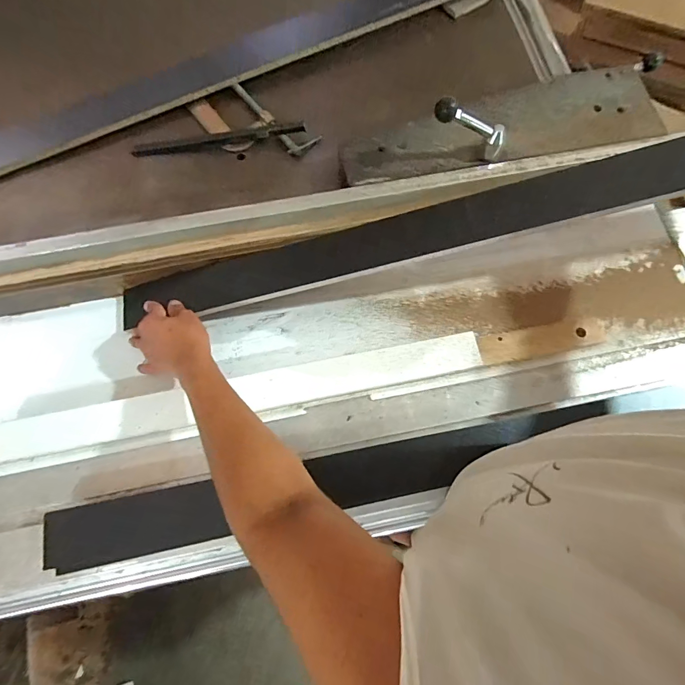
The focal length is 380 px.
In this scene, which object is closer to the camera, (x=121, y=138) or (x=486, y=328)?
(x=486, y=328)

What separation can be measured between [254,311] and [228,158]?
0.962 ft

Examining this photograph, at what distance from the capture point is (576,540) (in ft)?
0.515

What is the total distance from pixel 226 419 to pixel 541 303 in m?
0.480

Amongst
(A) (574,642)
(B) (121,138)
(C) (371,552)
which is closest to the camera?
(A) (574,642)

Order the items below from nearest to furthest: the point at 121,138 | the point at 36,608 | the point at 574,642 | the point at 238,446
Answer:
the point at 574,642 → the point at 238,446 → the point at 36,608 → the point at 121,138

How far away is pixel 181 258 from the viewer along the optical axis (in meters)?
0.538

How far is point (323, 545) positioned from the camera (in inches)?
8.63

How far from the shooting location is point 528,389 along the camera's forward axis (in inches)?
21.28

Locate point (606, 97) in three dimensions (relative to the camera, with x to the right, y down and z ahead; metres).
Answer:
(0.425, -0.396, 0.609)

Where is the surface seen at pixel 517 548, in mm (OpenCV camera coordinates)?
(82, 96, 176)

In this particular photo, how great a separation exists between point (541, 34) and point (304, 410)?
0.967 metres

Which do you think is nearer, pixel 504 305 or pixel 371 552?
pixel 371 552

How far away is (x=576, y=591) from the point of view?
0.452 feet

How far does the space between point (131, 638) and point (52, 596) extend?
937 mm

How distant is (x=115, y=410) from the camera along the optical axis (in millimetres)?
496

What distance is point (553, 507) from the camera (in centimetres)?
18.3

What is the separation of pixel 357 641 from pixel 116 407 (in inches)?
17.74

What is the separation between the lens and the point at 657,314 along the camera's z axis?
0.571 m

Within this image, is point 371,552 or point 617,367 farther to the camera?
point 617,367

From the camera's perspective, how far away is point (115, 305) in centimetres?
56.5

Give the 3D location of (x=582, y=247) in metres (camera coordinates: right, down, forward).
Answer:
(0.380, -0.151, 0.598)

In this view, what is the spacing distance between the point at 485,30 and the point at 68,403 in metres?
1.014
